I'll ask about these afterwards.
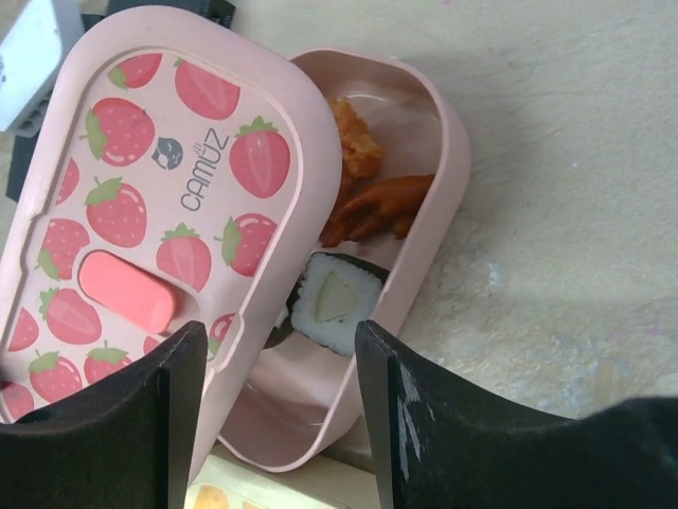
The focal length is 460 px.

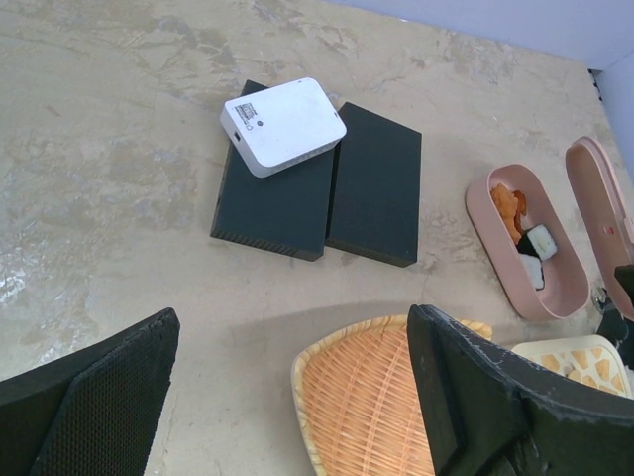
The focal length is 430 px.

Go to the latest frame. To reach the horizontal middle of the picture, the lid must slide left.
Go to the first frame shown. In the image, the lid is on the left.
